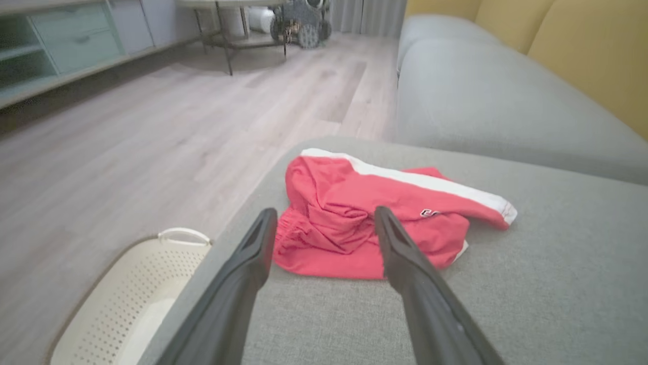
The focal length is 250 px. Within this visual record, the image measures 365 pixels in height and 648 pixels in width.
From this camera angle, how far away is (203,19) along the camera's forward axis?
2.12 m

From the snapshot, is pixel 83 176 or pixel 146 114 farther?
pixel 146 114

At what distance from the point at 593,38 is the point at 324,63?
5.563 ft

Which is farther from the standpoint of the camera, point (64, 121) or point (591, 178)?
point (64, 121)

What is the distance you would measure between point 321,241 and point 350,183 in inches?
3.26

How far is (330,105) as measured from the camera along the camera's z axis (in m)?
1.43

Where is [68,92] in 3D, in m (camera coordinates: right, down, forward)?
(-1.623, -0.649, 1.481)

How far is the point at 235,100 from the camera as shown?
1.45m

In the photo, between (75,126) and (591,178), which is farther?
(75,126)

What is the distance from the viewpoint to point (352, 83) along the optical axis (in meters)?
1.73

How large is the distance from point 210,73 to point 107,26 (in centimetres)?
62.1

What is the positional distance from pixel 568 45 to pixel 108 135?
2019 mm

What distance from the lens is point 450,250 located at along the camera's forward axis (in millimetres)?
234

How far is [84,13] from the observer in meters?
1.24

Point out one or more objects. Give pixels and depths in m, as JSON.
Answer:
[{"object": "white basket", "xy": [116, 304], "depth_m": 0.504}]

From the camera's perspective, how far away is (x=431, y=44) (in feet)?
3.75

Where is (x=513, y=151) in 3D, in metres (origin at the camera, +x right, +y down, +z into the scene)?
(0.406, -0.092, 0.521)

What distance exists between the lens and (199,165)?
97.6 centimetres
